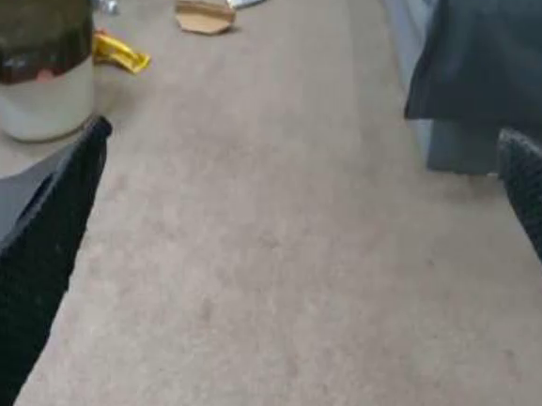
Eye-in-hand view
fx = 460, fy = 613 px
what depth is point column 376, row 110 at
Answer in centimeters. Roughly 99.9 cm.
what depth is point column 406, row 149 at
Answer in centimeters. Roughly 89.0 cm.
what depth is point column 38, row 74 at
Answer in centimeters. Roughly 85.7 cm.
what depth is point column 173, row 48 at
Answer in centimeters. Roughly 126.3 cm.
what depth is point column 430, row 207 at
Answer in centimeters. Roughly 77.0 cm.
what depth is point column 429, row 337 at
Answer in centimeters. Roughly 59.6 cm.
